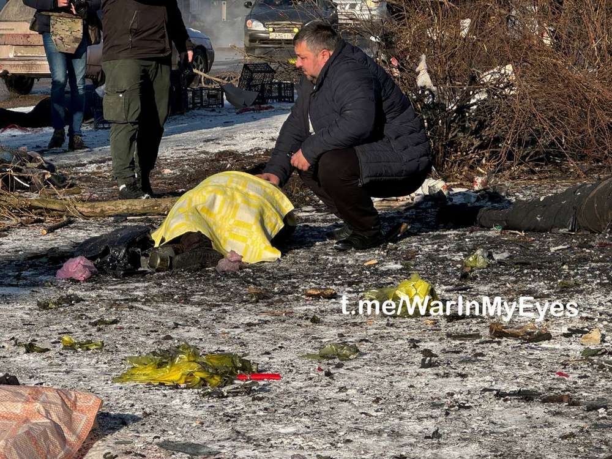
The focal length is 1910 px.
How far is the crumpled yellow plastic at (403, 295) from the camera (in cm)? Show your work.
Edge pixels: (370, 310), (433, 287)
Physical span: about 34.3 cm
Apparent span = sqrt((433 - 370)^2 + (310 - 287)^2) = 67 px
Depth = focal length * physical span / apparent span = 1910 * 34.3 / 67 = 977.8 cm
